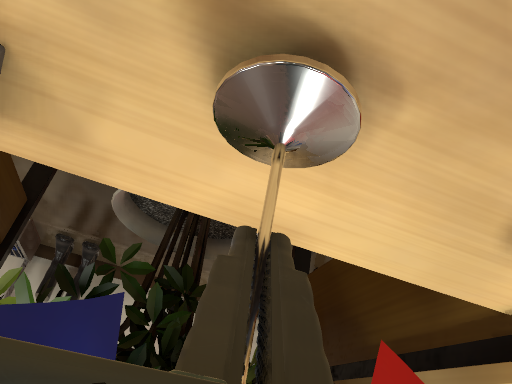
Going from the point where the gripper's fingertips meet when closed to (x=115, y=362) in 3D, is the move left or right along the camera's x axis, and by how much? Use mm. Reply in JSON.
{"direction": "left", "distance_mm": 28}

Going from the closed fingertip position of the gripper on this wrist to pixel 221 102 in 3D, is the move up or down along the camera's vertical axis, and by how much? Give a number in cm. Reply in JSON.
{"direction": "up", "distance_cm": 8.3}

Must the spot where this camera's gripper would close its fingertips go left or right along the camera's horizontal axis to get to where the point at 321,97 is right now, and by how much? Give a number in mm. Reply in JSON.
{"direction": "right", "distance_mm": 33}

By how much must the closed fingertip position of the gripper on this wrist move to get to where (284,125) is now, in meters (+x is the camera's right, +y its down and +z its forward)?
(0.014, -0.069, 0.006)

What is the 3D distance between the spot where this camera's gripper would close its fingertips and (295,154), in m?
0.066

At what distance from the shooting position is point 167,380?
7.0cm

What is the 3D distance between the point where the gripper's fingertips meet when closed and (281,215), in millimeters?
189

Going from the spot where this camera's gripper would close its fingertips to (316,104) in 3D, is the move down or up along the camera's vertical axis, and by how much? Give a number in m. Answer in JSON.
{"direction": "up", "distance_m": 0.078}

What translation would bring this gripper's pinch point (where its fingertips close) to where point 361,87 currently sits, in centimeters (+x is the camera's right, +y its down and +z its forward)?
(6.5, -9.8, 3.4)

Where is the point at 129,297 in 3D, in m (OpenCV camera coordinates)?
(-0.901, 0.751, 2.697)

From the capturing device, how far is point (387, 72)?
22.7 cm

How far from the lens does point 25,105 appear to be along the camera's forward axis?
0.316 m

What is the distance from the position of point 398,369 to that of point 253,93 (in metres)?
0.150

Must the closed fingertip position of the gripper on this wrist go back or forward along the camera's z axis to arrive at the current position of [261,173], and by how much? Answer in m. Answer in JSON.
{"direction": "forward", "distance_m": 0.131}

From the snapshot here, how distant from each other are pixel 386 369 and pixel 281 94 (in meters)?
0.140

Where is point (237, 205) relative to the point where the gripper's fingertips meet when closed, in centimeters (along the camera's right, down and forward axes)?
(-2.1, -1.8, 18.6)

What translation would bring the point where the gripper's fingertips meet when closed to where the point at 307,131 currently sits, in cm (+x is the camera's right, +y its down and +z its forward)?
(2.7, -6.6, 0.9)

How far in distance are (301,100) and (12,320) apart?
0.165 metres

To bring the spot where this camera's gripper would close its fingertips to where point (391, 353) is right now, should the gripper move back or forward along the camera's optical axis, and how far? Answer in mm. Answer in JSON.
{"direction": "back", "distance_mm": 42}

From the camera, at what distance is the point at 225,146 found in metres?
0.314
